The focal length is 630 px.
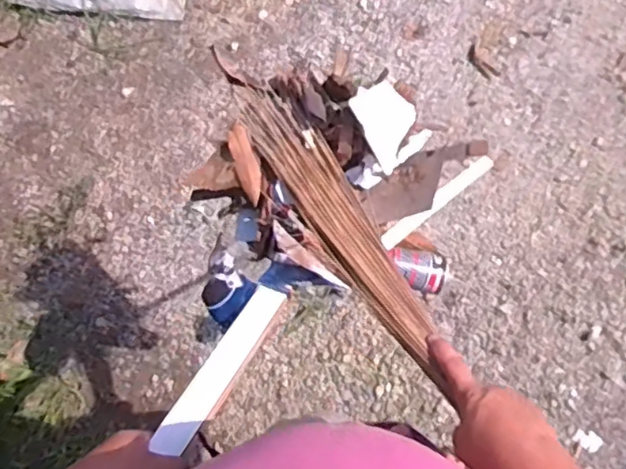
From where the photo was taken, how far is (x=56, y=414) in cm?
157.1

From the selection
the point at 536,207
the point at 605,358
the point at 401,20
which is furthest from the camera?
the point at 401,20

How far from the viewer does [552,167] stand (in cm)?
164.5

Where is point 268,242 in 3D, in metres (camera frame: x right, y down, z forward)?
(-0.052, 0.010, 0.771)

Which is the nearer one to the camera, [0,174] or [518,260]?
[518,260]

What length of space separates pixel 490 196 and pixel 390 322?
3.421 feet

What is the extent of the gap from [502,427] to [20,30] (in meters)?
2.02

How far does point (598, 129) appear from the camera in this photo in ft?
5.47

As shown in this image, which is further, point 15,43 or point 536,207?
point 15,43

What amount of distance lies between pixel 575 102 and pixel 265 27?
0.92 m

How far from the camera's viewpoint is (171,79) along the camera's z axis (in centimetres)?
189.2

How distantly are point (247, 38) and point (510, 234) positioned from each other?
0.96 meters

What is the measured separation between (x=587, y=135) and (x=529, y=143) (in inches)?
6.52

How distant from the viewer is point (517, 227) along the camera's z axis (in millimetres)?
1585

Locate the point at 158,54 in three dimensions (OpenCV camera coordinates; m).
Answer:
(-0.448, -0.530, 1.925)

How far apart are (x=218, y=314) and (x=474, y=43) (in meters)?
1.35

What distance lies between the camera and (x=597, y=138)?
1.66 m

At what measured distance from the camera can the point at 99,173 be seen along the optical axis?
5.935 feet

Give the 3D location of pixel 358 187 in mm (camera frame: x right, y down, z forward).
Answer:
(57, -58, 779)

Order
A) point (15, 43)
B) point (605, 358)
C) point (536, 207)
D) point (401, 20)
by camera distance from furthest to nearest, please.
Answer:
point (15, 43), point (401, 20), point (536, 207), point (605, 358)

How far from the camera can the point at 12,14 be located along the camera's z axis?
2.08 m

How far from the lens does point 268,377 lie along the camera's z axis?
1533 mm
